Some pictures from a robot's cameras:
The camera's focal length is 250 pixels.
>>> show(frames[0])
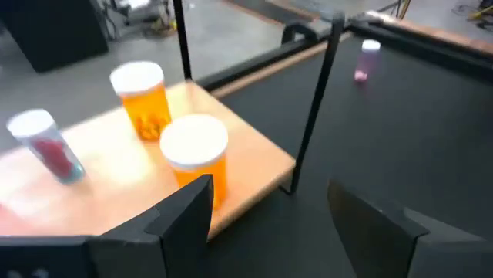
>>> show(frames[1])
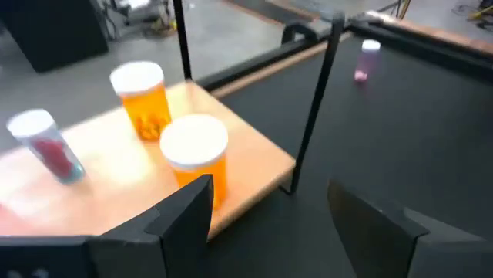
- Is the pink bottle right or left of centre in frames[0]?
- Right.
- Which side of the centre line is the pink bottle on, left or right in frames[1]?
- Right.
